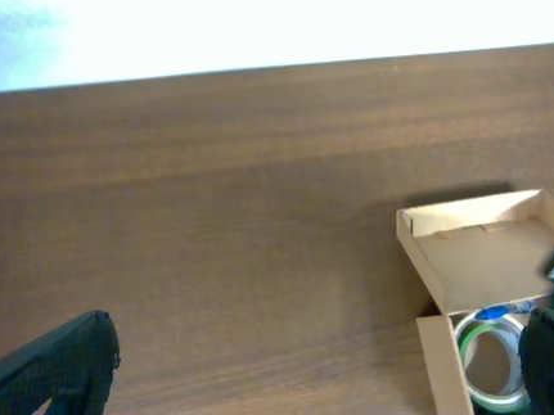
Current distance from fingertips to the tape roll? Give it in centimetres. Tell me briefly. roughly 42.4 cm
